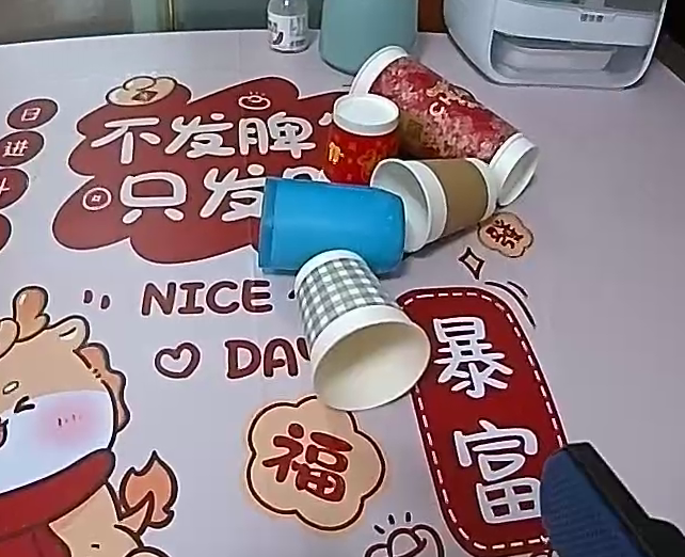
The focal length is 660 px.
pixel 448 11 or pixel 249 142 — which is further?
pixel 448 11

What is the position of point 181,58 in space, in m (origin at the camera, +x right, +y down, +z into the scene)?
(-0.188, -0.265, 0.738)

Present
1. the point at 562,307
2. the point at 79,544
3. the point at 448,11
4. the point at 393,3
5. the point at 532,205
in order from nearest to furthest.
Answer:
the point at 79,544
the point at 562,307
the point at 532,205
the point at 393,3
the point at 448,11

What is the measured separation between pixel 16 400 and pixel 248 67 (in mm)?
482

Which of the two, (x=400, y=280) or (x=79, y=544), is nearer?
(x=79, y=544)

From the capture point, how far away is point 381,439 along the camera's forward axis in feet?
1.295

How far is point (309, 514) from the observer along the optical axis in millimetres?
353

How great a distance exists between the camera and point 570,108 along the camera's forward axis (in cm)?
72.4

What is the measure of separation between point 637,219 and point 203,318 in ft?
1.349

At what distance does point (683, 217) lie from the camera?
23.47 inches

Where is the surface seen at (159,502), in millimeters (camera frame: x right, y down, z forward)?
(-101, 128, 348)

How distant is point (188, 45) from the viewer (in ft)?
2.510

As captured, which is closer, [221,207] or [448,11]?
[221,207]

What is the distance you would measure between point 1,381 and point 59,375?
4.1 cm

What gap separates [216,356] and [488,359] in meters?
0.186

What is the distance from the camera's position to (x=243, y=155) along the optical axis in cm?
59.5

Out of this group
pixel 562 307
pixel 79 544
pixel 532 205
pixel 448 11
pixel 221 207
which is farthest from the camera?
pixel 448 11

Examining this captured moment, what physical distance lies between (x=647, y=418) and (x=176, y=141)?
0.477 m

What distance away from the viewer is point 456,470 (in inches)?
15.08

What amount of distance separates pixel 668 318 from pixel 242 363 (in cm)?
34.1

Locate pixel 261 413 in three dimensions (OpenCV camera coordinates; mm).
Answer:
(-49, 84, 400)

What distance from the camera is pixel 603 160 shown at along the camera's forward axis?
64.8cm

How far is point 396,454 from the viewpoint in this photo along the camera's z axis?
0.388 meters
